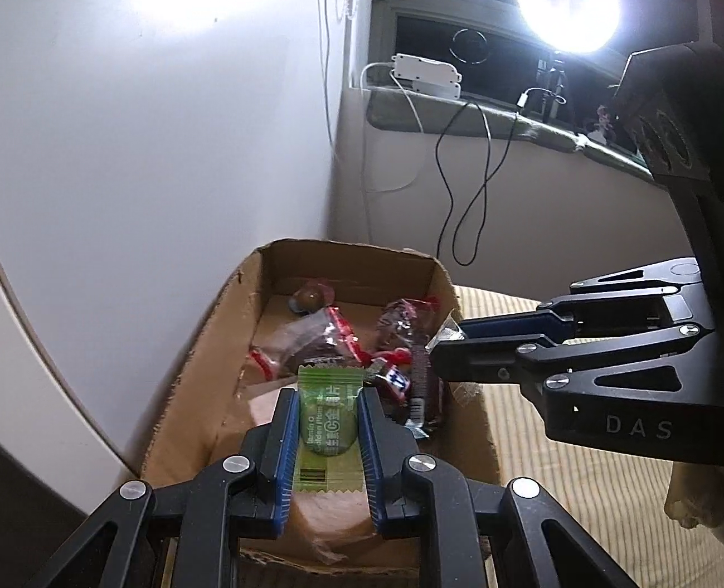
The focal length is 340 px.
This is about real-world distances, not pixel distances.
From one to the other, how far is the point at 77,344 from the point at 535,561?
0.169 metres

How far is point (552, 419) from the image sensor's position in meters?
0.079

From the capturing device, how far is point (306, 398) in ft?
0.390

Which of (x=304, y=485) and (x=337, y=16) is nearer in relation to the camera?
(x=304, y=485)

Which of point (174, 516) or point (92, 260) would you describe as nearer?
point (174, 516)

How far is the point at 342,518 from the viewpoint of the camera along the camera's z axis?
141 millimetres

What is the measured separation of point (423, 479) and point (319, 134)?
1.615ft

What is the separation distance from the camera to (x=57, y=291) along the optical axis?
93 mm

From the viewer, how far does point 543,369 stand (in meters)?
0.097

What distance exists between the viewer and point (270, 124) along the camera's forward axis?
0.285 m

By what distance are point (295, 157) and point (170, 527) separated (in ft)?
1.299

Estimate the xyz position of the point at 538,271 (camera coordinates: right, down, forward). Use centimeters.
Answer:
(39.5, -5.3, 69.0)

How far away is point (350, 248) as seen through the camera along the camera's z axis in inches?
12.37

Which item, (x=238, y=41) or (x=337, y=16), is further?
(x=337, y=16)

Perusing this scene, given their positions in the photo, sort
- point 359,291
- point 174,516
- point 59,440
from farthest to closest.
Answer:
point 359,291, point 59,440, point 174,516

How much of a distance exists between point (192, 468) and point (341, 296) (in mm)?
215

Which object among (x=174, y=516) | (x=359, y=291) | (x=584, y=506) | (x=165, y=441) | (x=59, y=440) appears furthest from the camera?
(x=359, y=291)

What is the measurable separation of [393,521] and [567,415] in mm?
53

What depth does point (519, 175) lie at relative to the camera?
59.0cm

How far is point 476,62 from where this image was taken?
61.31 inches

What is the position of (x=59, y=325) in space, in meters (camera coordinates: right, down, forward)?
(-0.119, 0.011, 0.095)

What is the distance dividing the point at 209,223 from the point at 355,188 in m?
0.489

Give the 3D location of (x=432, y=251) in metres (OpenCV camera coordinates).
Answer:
(0.151, -0.092, 0.722)
